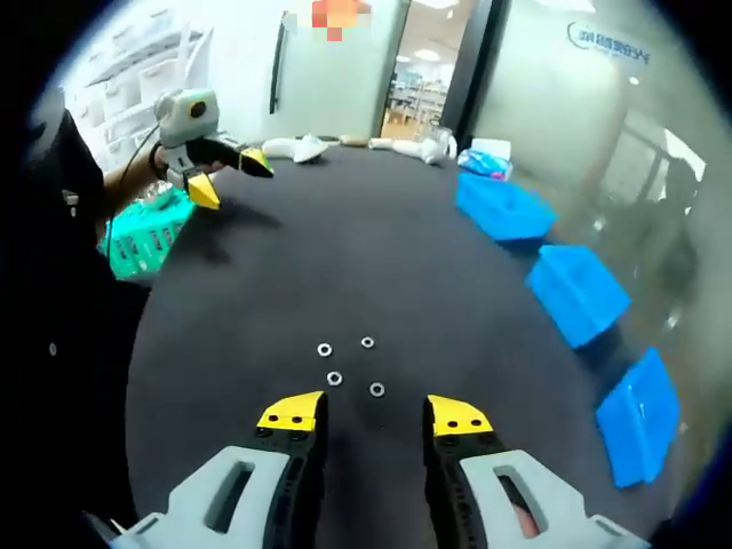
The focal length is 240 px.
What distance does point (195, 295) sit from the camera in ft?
0.553

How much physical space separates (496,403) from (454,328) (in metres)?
0.073

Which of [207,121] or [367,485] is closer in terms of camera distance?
[367,485]

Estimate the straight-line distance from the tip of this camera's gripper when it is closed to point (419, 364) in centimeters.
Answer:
4.5

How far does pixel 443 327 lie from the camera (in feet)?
0.640

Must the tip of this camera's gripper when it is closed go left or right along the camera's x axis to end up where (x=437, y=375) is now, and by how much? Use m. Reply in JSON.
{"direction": "right", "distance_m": 0.033}

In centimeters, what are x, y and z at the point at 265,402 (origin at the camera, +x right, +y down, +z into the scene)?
(-7.0, 7.5, 12.7)

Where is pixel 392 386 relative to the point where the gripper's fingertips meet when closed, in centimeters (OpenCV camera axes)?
(0.0, 1.5, 2.5)

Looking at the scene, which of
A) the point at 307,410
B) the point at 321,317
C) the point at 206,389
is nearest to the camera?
the point at 307,410

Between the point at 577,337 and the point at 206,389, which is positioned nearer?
the point at 206,389

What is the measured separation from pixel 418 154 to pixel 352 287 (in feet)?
1.511

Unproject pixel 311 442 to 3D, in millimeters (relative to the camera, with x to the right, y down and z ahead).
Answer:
(-21, 53, 65)

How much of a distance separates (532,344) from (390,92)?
5.589 ft

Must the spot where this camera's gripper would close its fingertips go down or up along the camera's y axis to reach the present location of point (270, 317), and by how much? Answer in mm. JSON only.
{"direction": "up", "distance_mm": 28}

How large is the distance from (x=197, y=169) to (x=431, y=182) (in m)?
0.392

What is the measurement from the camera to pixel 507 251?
0.306 meters

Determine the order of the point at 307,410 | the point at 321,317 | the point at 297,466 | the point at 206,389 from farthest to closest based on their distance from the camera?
the point at 321,317
the point at 206,389
the point at 307,410
the point at 297,466

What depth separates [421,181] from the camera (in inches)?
16.68

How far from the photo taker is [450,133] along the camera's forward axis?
55.6 centimetres

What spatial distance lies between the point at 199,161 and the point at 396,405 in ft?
1.136

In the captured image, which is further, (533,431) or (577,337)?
(577,337)

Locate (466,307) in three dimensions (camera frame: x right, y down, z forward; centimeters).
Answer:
(8.4, 2.3, 21.6)

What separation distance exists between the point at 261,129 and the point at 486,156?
1.531 meters

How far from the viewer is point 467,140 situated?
26.64 inches

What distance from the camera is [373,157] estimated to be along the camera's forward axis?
483 millimetres

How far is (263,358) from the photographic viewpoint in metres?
0.148

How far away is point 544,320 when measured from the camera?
0.729 feet
